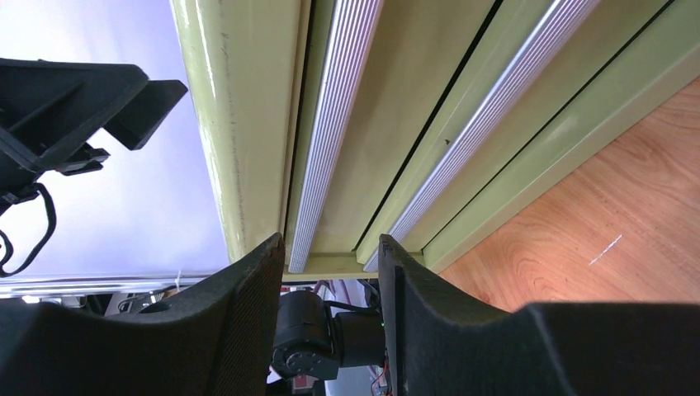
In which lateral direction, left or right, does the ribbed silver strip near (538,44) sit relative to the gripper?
Right

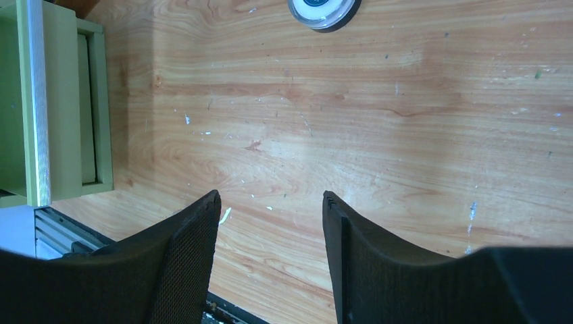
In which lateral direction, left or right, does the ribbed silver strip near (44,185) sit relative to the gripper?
Left

